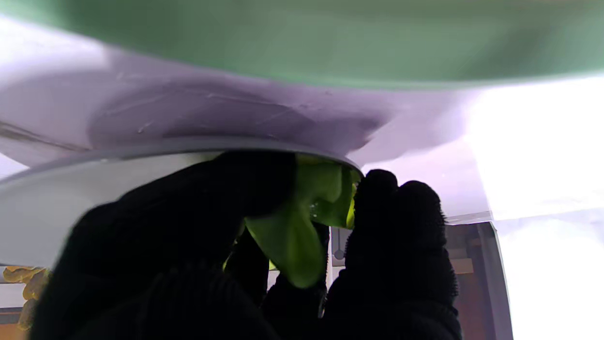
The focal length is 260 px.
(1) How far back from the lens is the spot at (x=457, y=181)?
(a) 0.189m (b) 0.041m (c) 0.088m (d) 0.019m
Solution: a
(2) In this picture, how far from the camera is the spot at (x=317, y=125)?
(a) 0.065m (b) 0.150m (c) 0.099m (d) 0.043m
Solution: c
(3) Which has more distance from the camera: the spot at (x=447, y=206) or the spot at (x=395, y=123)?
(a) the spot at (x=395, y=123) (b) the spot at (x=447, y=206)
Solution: b
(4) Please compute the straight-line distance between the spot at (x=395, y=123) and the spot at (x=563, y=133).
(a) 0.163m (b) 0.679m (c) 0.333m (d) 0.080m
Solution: d
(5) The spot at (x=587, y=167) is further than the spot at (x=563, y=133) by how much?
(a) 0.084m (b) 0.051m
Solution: b
